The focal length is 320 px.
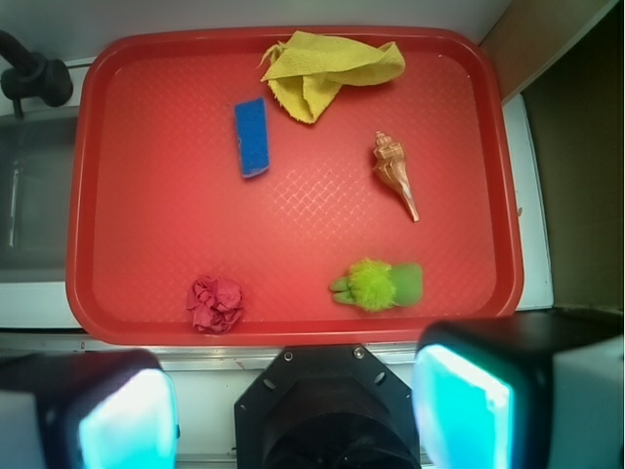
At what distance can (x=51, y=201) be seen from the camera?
301 mm

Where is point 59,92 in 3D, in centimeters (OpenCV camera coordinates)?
(-23.5, -14.5, 29.6)

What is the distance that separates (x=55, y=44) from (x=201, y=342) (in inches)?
12.97

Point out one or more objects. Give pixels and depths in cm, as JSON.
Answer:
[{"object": "blue rectangular sponge", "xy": [252, 138], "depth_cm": 28.4}, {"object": "large bright red plastic tray", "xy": [146, 59], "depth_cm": 31.0}, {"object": "rumpled yellow cloth", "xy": [327, 70], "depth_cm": 27.8}, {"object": "tan spiral seashell", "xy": [395, 174], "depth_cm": 27.8}, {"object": "fuzzy green plush toy", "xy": [379, 284], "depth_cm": 25.7}]

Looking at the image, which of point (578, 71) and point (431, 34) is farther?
point (431, 34)

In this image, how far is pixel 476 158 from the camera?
12.10 inches

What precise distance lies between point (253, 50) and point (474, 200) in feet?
0.850

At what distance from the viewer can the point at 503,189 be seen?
0.963ft

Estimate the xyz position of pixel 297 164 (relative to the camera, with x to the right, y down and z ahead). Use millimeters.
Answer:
(0, -69, 300)

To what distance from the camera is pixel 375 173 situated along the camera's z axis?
30.1 cm

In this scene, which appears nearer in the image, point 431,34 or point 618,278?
point 618,278

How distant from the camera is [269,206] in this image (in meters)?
0.295

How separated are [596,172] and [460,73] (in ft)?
0.521

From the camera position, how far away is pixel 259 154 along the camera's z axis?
28.3 centimetres

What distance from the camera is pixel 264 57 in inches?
11.19

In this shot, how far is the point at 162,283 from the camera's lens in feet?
0.938

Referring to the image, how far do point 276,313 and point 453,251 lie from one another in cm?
17.1
